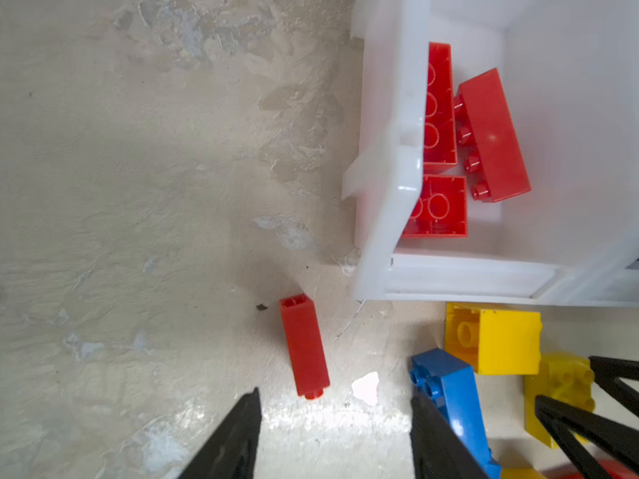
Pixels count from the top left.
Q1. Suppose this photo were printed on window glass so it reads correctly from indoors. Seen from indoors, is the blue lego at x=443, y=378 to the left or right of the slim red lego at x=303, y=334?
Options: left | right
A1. right

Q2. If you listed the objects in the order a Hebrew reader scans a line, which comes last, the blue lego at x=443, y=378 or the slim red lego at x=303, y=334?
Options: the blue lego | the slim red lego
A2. the slim red lego

